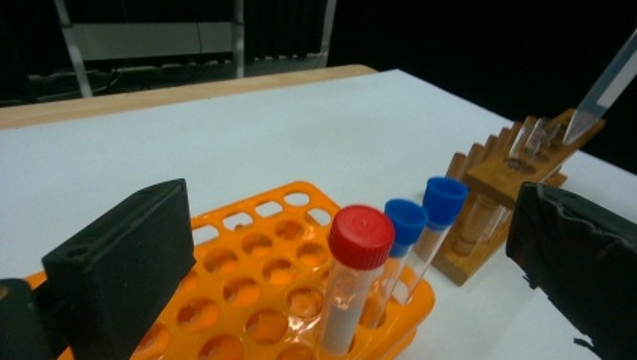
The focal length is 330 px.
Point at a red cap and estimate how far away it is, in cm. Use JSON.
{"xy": [361, 234], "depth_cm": 10.3}
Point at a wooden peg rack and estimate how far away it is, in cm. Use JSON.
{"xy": [481, 168], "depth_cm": 21.8}
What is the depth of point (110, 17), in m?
1.590
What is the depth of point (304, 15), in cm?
238.4
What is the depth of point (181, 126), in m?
0.367
